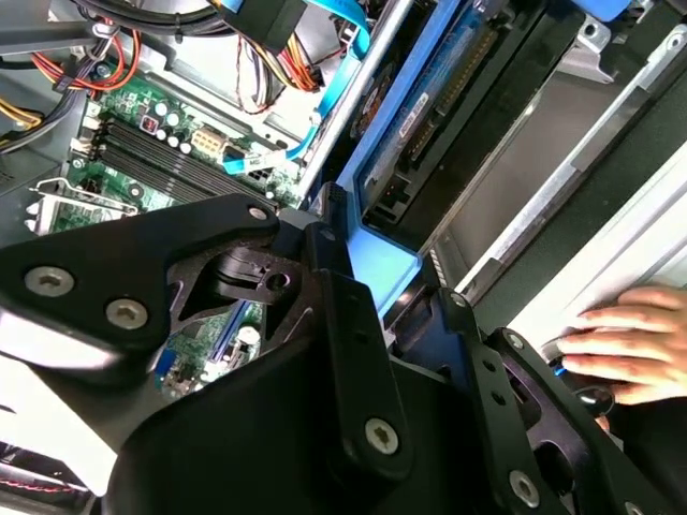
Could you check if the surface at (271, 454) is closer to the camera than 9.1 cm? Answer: Yes
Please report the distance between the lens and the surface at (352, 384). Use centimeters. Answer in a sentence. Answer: Its depth is about 7.1 cm.
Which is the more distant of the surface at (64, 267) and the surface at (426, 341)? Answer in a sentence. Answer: The surface at (426, 341) is further away.
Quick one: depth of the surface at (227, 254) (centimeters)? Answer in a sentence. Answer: It's about 10.2 cm away.
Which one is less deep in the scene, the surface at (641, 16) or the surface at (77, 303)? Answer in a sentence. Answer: The surface at (77, 303) is nearer the lens.
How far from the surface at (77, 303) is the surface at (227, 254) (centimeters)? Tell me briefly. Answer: Looks like 4.0 cm.
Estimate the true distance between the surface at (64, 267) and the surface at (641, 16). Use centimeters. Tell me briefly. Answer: Roughly 16.9 cm.
